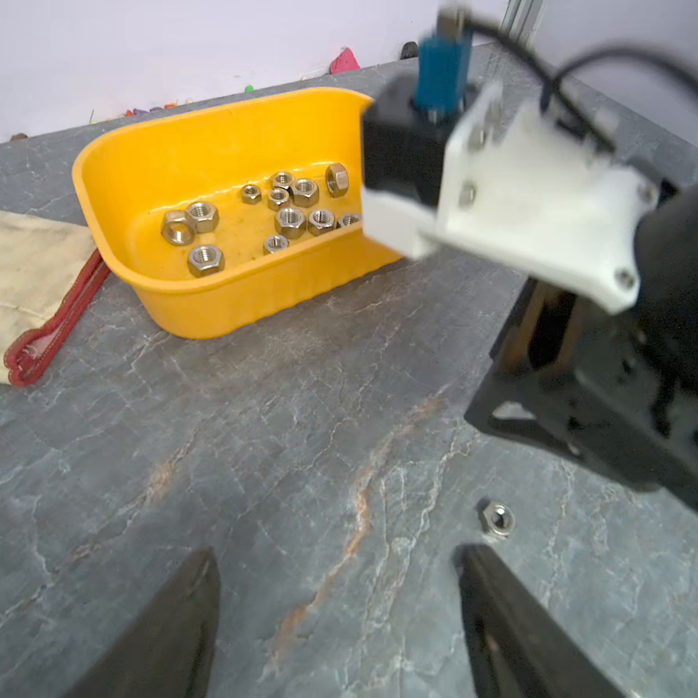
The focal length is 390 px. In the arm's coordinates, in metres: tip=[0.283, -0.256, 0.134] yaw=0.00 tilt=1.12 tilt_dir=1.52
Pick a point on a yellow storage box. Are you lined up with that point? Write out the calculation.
Yellow storage box: at (253, 308)
Spot straight below the gripper: (312, 613)
Offset right in the picture ≈ -0.045 m
Offset up in the picture ≈ 0.157 m
Picture right, in the arm's axes = (cos(yaw), sin(yaw)) = (cos(0.00), sin(0.00)) = (1.000, 0.000)
Picture up, in the arm's axes = (-sin(yaw), cos(yaw)) = (0.000, 1.000)
Move = offset right · picture right + offset up · picture up = -0.045 · (1.000, 0.000) + 0.157 · (0.000, 1.000) = (-0.045, 0.157) m
New position = tip + move = (0.283, -0.256) + (-0.045, 0.157) = (0.238, -0.099) m
Length of the move = √((-0.045)² + 0.157²) = 0.163 m
Lined up (within 0.02 m)? 0.163 ≥ 0.02, so no
